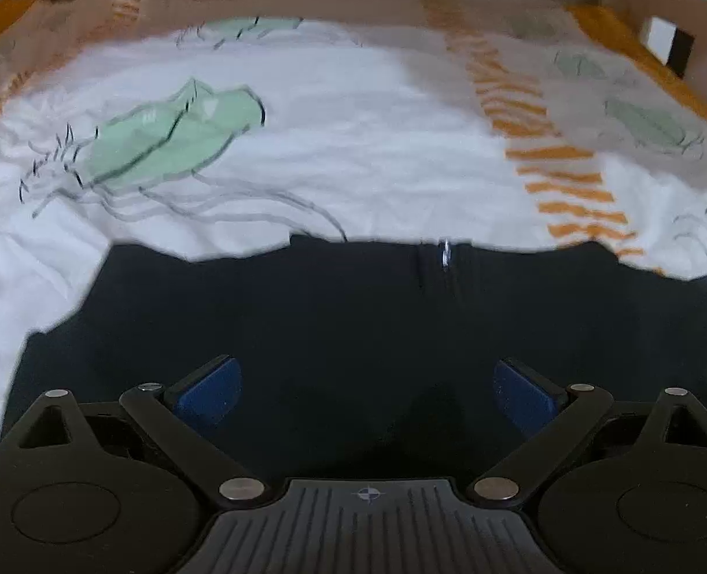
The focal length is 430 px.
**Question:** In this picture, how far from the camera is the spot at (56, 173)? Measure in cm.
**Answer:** ~35.2 cm

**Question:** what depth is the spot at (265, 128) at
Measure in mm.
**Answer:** ~420 mm

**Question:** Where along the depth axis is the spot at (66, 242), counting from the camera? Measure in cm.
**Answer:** ~27.8 cm

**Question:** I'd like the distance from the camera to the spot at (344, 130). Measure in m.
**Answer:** ~0.416 m

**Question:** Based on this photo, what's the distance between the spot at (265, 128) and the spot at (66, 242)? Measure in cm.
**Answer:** ~23.4 cm

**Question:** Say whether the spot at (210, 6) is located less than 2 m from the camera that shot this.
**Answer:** yes

